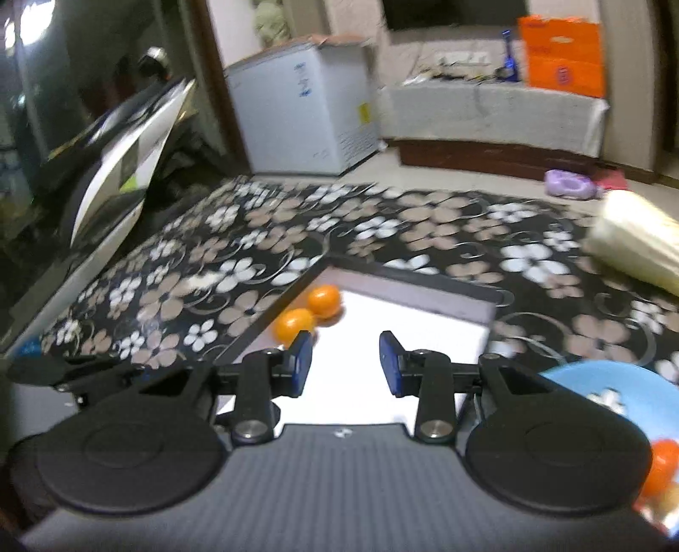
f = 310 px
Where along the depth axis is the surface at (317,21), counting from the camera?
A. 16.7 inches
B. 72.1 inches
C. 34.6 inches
B

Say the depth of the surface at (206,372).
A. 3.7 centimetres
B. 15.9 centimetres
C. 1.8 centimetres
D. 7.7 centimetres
D

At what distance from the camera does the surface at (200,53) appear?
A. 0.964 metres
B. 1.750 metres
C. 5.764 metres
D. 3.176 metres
B

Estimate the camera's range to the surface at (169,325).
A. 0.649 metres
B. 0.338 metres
B

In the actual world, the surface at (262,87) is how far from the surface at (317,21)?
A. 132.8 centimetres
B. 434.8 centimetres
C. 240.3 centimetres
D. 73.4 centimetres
D

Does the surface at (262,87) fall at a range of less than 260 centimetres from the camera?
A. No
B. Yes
B

